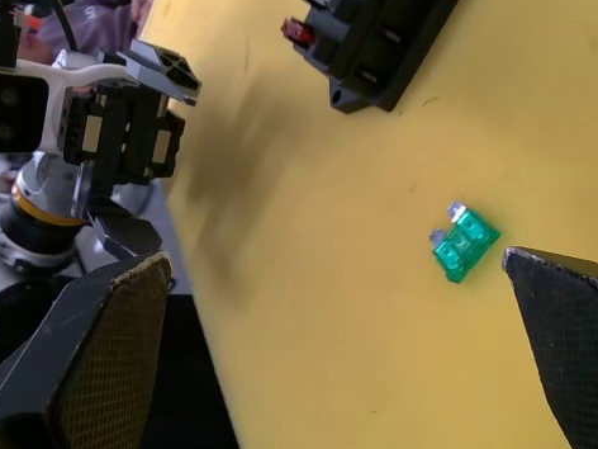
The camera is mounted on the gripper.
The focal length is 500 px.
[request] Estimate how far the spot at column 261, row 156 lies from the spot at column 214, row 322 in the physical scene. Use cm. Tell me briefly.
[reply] That's roughly 8.7 centimetres.
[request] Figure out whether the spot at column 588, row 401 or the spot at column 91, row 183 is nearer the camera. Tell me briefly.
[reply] The spot at column 588, row 401 is closest.
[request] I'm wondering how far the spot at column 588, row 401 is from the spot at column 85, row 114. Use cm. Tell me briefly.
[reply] Just about 24.3 centimetres.
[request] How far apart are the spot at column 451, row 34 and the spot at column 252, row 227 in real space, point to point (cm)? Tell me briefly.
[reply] Looks like 12.4 centimetres.
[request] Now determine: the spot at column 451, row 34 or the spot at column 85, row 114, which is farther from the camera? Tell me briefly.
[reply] Farther: the spot at column 85, row 114
